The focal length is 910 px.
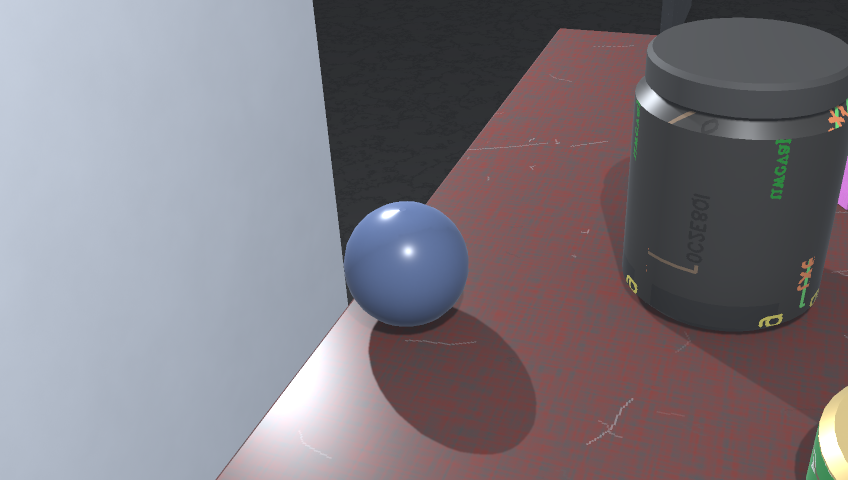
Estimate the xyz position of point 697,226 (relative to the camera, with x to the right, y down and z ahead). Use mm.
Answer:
(110, -5, 364)

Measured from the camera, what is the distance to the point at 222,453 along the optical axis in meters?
0.793

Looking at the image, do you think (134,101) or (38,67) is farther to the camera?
(134,101)

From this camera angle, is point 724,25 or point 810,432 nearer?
point 810,432

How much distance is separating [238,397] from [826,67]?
1.960ft

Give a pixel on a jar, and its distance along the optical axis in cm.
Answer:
(735, 170), 34.5 cm

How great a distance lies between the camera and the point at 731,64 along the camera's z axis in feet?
1.144

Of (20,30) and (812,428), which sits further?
(20,30)

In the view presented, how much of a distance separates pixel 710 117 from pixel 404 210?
128 mm

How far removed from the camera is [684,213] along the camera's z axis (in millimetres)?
365

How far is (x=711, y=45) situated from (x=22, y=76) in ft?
1.242

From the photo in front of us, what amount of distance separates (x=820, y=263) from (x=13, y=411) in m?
0.460

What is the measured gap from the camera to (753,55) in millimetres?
356

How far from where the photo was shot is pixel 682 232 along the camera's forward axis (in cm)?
37.0

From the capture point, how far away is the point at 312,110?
854 millimetres

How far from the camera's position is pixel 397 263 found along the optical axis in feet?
1.218

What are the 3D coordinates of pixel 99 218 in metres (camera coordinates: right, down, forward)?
(-0.214, -0.014, 0.598)

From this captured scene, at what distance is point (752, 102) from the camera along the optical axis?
33.4cm
